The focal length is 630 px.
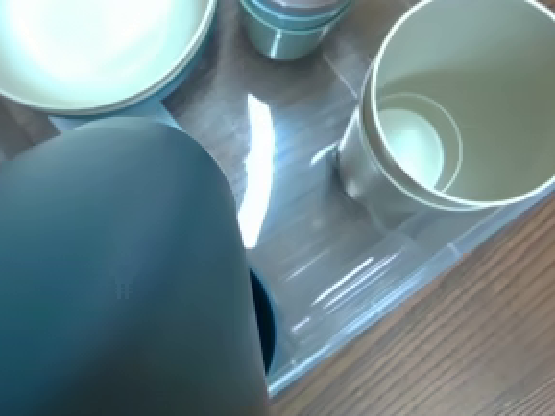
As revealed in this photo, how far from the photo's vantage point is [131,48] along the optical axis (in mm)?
427

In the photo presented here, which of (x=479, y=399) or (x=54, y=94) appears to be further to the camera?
(x=479, y=399)

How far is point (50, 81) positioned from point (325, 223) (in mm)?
209

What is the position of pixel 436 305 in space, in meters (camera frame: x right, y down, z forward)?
(0.117, 0.072, 0.455)

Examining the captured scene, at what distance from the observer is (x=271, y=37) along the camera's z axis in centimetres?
39.8

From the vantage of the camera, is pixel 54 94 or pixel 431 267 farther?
pixel 54 94

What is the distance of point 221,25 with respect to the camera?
1.509 feet

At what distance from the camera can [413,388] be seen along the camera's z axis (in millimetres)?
449

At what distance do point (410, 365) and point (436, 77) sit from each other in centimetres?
20.8

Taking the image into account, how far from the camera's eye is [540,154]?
11.34 inches

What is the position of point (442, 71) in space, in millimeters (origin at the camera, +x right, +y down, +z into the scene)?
(94, -77, 357)

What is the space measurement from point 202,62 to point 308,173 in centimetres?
11.1

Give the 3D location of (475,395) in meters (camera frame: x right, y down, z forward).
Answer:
(0.145, 0.138, 0.450)

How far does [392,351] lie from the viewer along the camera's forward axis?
0.45m

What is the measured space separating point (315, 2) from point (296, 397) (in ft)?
0.89

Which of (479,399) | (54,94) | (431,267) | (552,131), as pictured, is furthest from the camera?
(479,399)

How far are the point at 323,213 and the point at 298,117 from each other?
72 mm

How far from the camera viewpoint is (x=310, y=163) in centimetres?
45.6

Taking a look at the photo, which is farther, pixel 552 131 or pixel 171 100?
pixel 171 100

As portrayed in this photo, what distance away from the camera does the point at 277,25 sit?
36.8 centimetres

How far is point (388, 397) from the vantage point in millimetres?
448

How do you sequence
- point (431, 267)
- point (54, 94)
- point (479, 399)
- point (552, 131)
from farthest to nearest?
1. point (479, 399)
2. point (54, 94)
3. point (431, 267)
4. point (552, 131)

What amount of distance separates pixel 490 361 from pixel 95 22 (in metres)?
0.37
